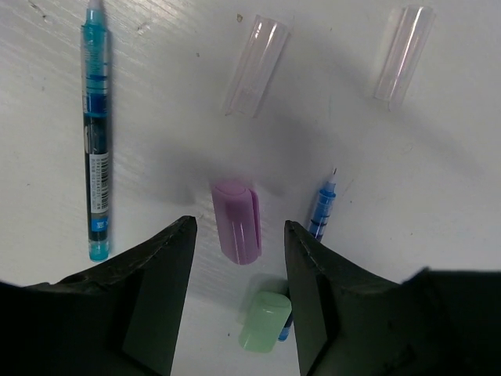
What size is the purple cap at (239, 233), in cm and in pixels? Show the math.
Actual span ≈ 4.3 cm
Endpoints: (232, 181), (244, 264)
Span in the image = √((244 − 232)² + (264 − 181)²) = 84 px
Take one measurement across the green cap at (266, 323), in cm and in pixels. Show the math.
Actual span ≈ 2.4 cm
Endpoints: (247, 315), (281, 329)
Span in the image = √((281 − 247)² + (329 − 315)²) = 37 px
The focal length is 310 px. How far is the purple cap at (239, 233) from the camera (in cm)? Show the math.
Depth = focal length × actual span ÷ span in the image = 310 × 4.3 ÷ 84 = 15.9 cm
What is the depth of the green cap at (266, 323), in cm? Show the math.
Depth = focal length × actual span ÷ span in the image = 310 × 2.4 ÷ 37 = 20.1 cm
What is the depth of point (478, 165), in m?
0.174
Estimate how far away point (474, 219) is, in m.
0.191
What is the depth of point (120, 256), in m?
0.095
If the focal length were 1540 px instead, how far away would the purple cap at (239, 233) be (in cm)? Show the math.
Depth = focal length × actual span ÷ span in the image = 1540 × 4.3 ÷ 84 = 78.8 cm
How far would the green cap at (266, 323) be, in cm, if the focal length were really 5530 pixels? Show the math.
Depth = focal length × actual span ÷ span in the image = 5530 × 2.4 ÷ 37 = 358.7 cm
